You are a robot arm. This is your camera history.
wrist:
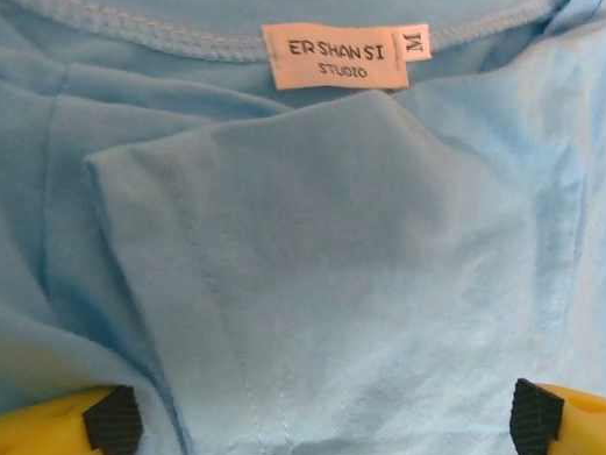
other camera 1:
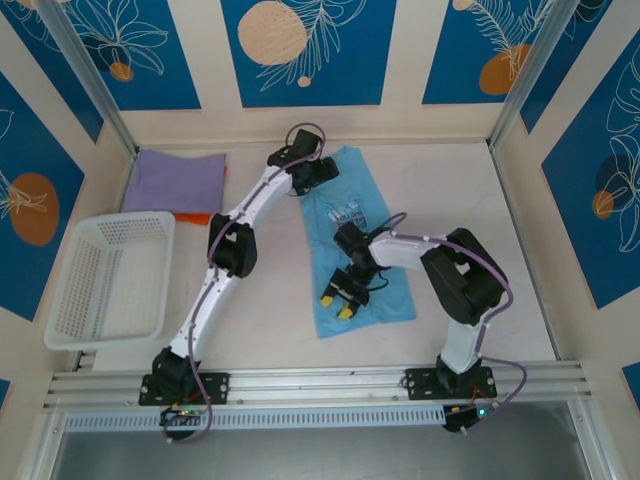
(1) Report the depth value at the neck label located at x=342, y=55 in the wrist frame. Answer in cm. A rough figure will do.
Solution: 12 cm
